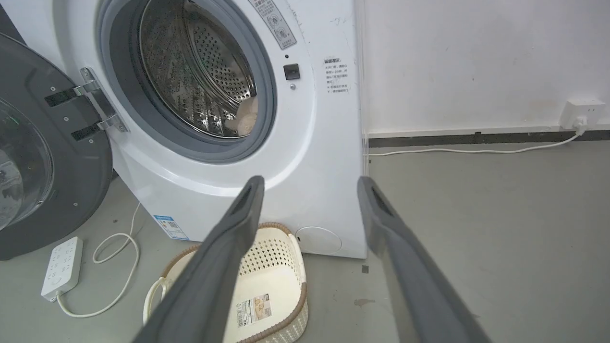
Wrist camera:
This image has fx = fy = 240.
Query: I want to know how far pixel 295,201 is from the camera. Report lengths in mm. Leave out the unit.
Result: 493
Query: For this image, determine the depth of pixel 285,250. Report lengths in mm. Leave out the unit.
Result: 581
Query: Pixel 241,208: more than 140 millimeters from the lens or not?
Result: No
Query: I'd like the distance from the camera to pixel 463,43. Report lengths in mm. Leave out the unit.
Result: 691
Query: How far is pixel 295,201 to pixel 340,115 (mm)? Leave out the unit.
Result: 216
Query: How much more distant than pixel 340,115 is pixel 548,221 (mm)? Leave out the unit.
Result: 235
